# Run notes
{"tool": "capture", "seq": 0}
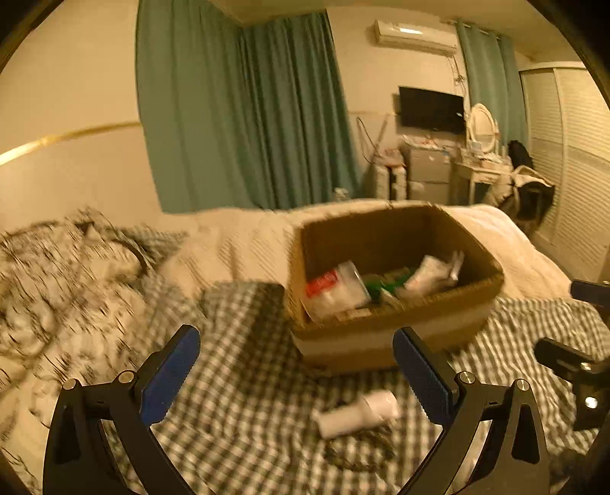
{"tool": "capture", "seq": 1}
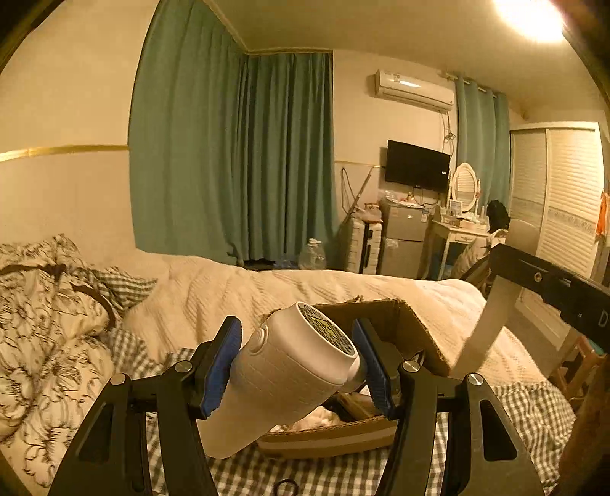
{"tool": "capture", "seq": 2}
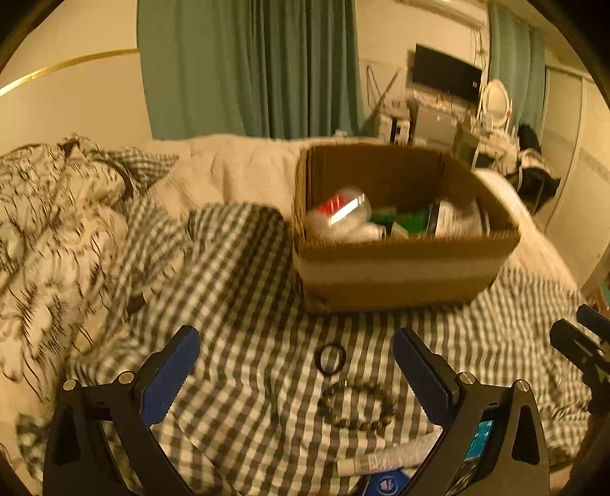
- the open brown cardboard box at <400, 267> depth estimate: 0.194 m
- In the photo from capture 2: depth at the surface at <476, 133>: 1.322 m
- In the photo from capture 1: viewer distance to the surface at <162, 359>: 0.374 m
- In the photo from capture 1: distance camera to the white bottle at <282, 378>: 0.078 m
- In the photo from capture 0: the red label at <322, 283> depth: 0.302 m
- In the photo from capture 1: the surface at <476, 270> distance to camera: 1.273 m
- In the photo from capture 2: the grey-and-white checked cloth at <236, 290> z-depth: 0.276 m
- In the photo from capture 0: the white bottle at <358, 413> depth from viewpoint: 0.211 m
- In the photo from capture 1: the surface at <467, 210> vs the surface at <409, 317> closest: The surface at <409, 317>
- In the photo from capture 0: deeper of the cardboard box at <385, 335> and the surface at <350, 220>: The surface at <350, 220>
